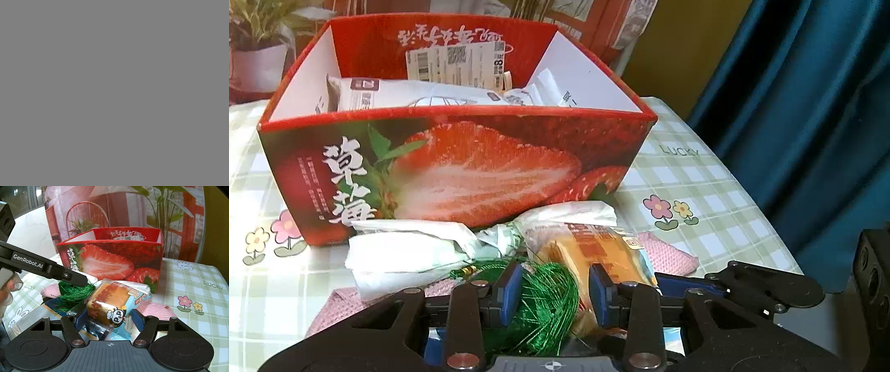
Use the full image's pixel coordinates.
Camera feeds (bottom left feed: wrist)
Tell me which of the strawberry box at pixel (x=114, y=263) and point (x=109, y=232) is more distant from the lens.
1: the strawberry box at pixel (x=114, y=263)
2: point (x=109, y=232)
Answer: 2
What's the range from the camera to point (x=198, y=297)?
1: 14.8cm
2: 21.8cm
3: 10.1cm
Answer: 2
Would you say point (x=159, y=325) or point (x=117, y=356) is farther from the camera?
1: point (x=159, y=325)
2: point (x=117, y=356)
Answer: 1
